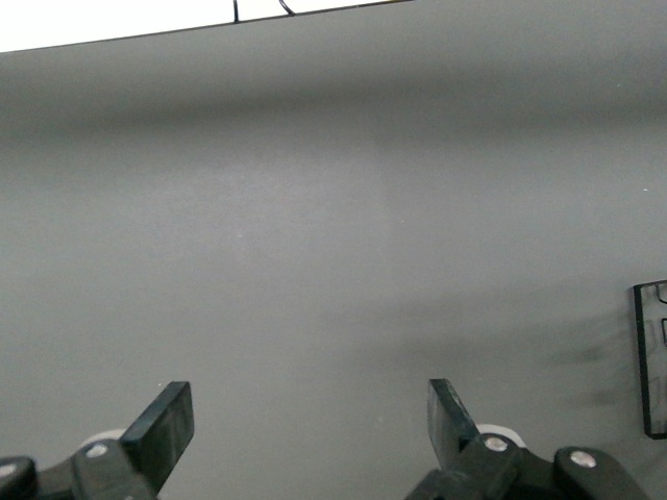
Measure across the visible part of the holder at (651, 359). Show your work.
Actual size ~ 22.4 cm
Edge pixels: (649, 282), (649, 436)
Apparent size = 436 - 282 = 154 px
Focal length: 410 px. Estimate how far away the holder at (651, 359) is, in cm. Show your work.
Distance = focal length * actual size / apparent size = 410 * 22.4 / 154 = 59.6 cm
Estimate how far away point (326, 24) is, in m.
0.559
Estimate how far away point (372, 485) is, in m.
0.598
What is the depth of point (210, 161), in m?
0.573
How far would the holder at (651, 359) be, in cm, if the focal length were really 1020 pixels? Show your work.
Distance = focal length * actual size / apparent size = 1020 * 22.4 / 154 = 148.4 cm
